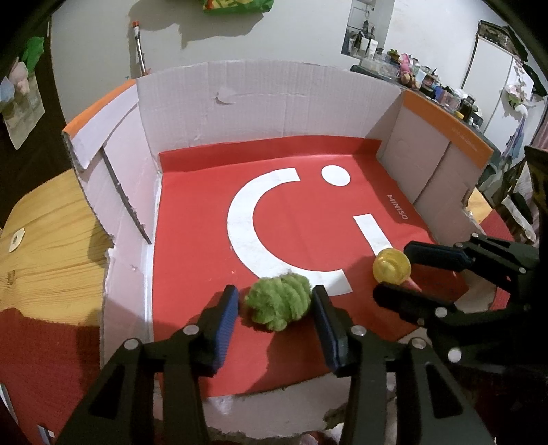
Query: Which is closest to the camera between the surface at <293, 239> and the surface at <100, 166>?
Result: The surface at <100, 166>.
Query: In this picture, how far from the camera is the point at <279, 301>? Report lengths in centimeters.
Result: 10.5 centimeters.
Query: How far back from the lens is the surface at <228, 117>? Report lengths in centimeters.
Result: 16.8 centimeters.
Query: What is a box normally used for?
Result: It is used for holding, storing or carrying things.
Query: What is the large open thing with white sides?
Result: It looks like an open cardboard box.
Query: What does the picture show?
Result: Black gripper fingers hold a small green object over an open box with a red bottom, on a wooden surface in a cluttered room.
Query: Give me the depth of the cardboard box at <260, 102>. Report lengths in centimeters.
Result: 16.5 centimeters.
